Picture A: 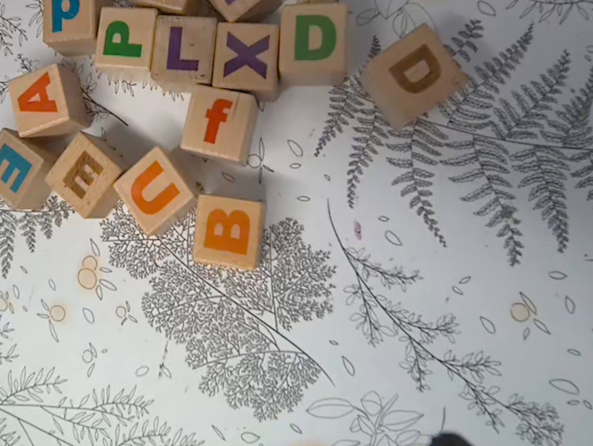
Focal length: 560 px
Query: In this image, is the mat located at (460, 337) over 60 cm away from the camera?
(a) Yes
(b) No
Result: (b) No
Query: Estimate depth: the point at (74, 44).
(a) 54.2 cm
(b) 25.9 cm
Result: (b) 25.9 cm
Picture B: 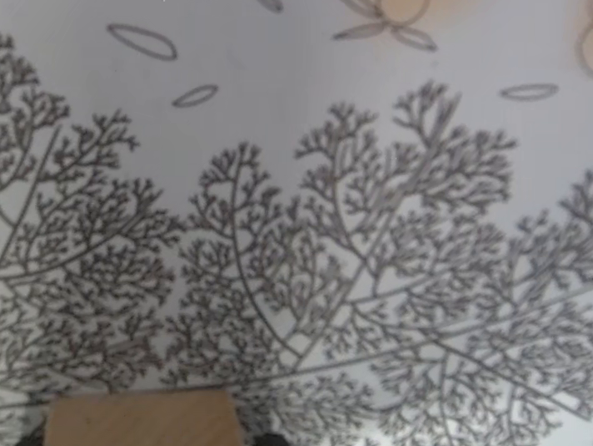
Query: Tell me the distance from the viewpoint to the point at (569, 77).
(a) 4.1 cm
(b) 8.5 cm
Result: (b) 8.5 cm
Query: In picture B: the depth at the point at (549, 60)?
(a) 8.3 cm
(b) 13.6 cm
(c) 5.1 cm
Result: (a) 8.3 cm
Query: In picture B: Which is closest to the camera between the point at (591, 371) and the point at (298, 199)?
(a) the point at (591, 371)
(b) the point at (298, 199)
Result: (b) the point at (298, 199)
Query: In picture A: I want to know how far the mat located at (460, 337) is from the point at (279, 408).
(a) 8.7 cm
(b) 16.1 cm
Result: (a) 8.7 cm
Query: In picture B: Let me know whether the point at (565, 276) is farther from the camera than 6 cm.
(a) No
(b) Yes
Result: (b) Yes
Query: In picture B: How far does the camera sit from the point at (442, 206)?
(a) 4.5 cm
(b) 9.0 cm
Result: (b) 9.0 cm
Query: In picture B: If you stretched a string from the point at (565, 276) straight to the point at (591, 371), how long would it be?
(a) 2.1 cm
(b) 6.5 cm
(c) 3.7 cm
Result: (a) 2.1 cm
